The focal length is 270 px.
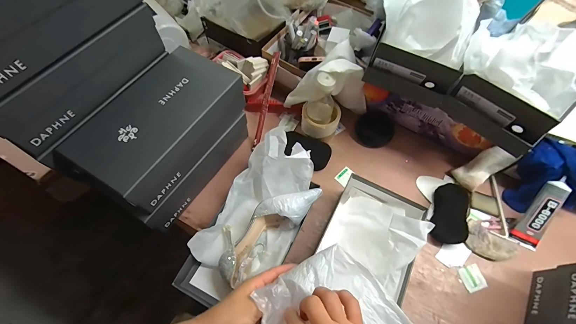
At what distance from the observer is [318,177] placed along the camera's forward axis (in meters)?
0.62

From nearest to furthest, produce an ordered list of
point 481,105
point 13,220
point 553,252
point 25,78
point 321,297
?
point 321,297 < point 25,78 < point 481,105 < point 553,252 < point 13,220

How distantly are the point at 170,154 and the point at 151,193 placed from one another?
0.07m

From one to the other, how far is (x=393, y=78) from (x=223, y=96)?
0.35m

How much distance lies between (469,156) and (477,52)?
28.1cm

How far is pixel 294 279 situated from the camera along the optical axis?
1.183ft

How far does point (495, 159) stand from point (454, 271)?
0.26m

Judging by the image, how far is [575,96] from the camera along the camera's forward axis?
423 mm

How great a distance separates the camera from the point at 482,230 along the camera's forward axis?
542 millimetres

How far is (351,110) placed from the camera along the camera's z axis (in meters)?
0.68

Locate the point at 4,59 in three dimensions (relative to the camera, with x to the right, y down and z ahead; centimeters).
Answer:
(-35.8, -13.0, 33.6)

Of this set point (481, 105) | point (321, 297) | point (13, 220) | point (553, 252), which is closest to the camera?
point (321, 297)

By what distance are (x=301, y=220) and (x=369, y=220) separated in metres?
0.13

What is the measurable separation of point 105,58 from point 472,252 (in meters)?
0.78

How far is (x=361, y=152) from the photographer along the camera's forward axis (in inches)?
26.05

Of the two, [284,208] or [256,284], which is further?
[284,208]

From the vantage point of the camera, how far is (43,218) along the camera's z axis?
1.19 meters

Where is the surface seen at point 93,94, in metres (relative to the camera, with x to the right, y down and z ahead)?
(-0.333, -0.116, 0.455)

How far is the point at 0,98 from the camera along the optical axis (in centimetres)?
35.2

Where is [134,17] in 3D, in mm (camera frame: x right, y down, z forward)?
(-261, -245, 452)

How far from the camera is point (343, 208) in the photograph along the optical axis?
55.3cm

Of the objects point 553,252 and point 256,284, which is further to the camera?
point 553,252

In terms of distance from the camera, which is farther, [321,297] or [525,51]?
[525,51]
